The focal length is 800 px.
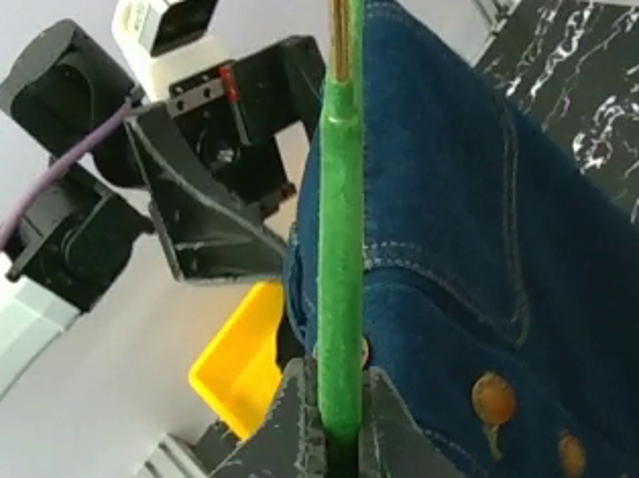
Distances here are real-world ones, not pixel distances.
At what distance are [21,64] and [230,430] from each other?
1.975 feet

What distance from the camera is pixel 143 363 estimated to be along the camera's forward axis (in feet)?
3.184

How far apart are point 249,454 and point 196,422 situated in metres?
0.978

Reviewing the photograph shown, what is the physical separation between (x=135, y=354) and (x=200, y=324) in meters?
0.088

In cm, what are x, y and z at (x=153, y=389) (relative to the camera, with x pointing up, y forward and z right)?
(-18.7, 99.1, -20.5)

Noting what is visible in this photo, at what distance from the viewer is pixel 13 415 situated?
0.897 m

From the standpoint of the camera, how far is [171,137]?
426mm

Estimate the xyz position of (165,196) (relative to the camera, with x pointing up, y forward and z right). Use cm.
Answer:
(2.3, 43.7, -8.3)

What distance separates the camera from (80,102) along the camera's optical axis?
490 millimetres

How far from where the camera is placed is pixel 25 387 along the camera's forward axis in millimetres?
894

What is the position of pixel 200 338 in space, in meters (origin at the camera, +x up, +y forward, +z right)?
(-0.126, 1.006, -0.149)

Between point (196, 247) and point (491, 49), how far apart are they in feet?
2.368

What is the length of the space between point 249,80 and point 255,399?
558 mm

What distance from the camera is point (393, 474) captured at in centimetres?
8.6

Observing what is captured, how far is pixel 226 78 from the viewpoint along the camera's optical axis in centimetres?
46.7

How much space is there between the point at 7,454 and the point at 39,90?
57.1cm

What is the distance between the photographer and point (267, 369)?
97.1 cm

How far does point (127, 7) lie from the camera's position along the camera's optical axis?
1.465ft
